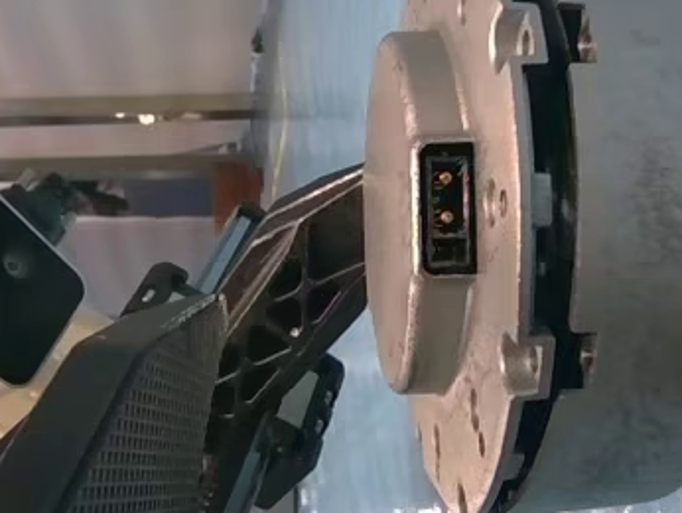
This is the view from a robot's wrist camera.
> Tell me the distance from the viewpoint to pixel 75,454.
66 mm from the camera.
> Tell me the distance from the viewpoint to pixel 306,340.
156 mm from the camera.
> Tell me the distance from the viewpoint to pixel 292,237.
149 mm from the camera.
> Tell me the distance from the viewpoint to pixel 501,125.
83 mm from the camera.
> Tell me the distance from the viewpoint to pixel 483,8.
89 mm from the camera.
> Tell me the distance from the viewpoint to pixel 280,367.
161 mm from the camera.
